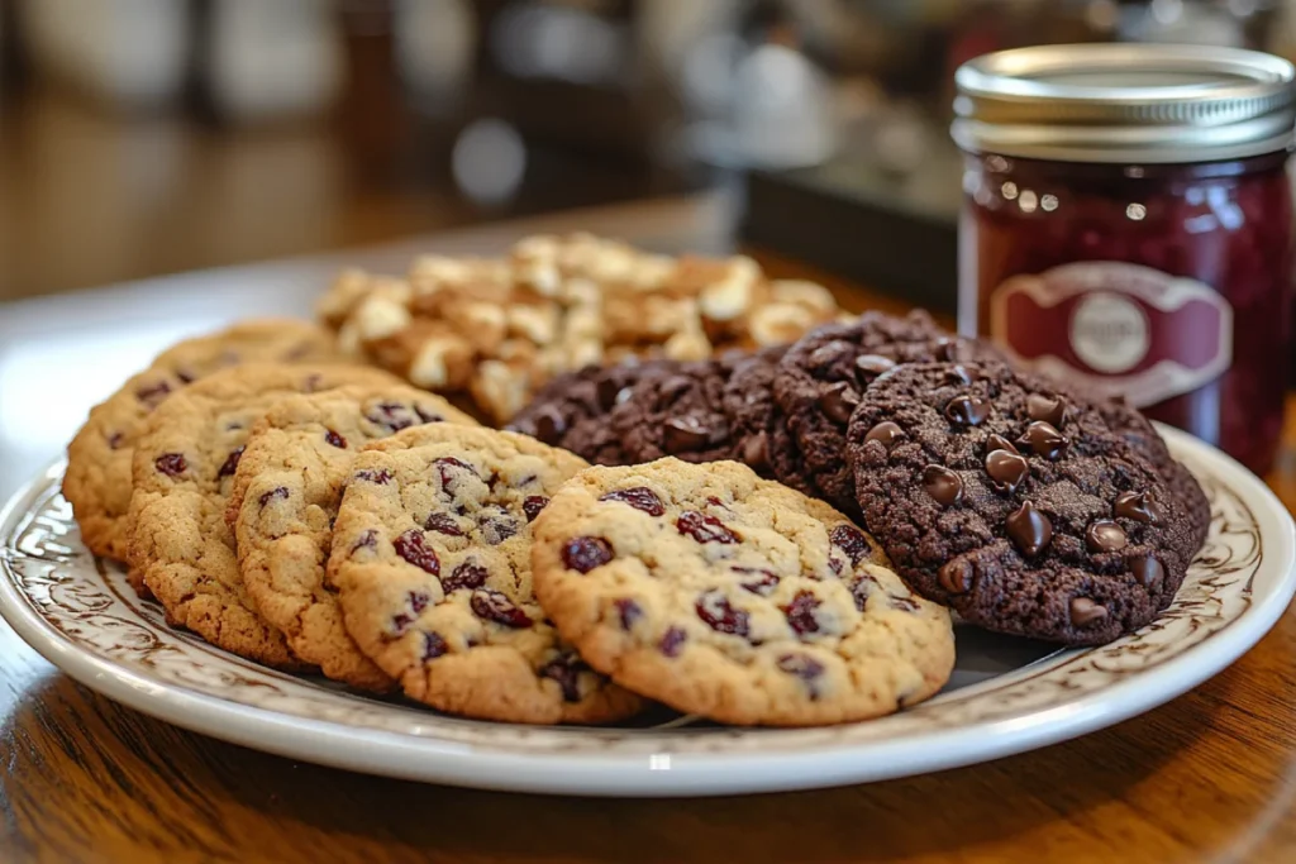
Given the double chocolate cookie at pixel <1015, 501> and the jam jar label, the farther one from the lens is the jam jar label.
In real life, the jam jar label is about 5.6 centimetres long.
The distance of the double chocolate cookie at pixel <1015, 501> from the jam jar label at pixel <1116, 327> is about 11.7 centimetres.
